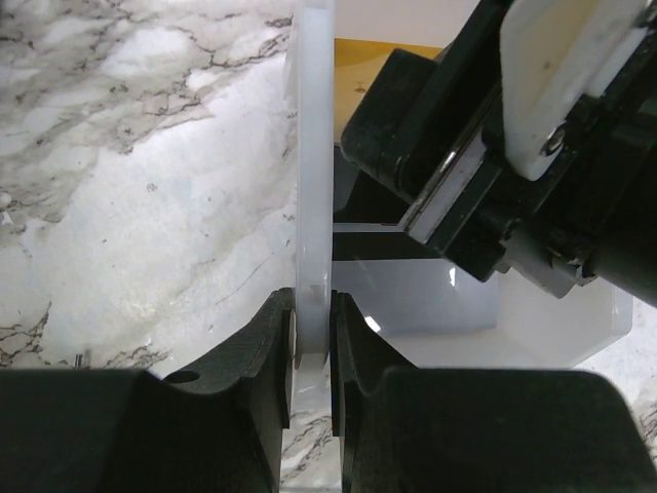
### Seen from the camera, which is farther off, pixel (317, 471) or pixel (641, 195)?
Pixel (317, 471).

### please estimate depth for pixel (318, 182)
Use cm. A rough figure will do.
About 13 centimetres.

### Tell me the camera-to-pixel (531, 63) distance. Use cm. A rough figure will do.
About 7 centimetres.

